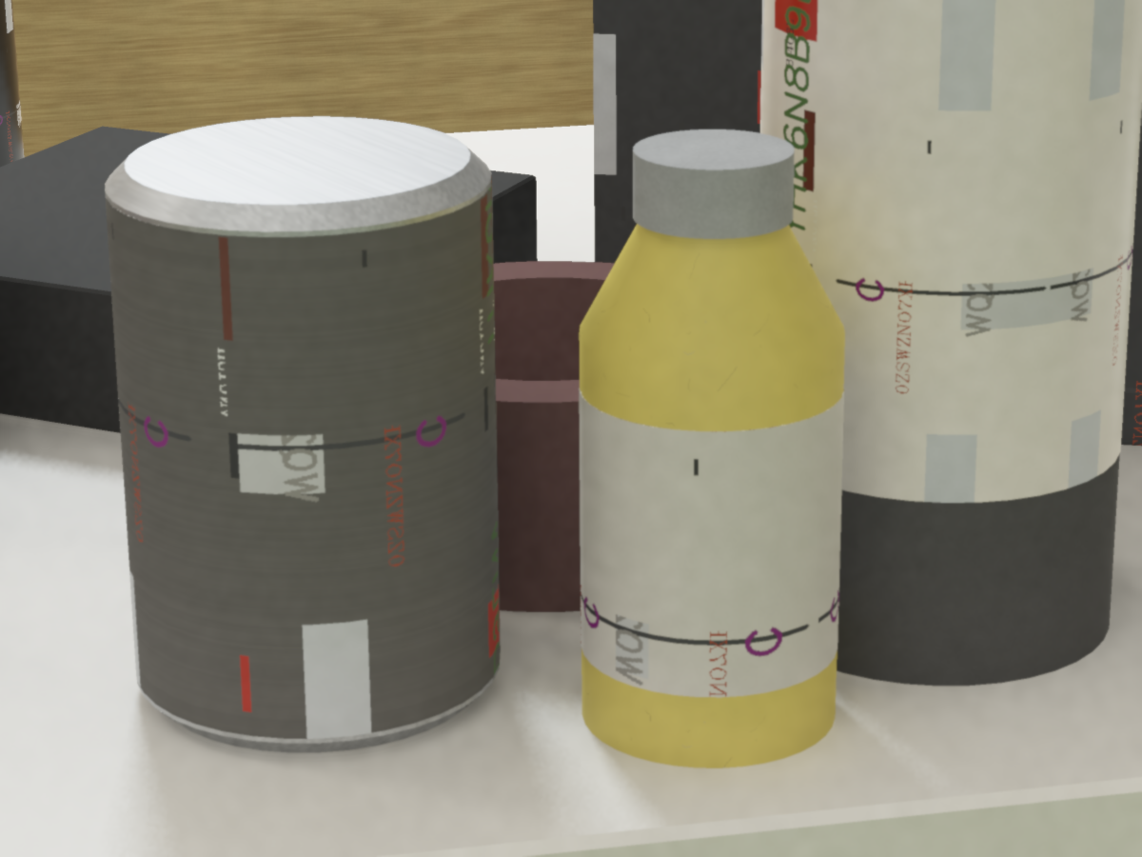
the bottle @ x=711, y=467 estimated length: 0.121 m
physical length of the can @ x=307, y=428: 0.127 m
breadth of the bottle @ x=711, y=467: 0.050 m
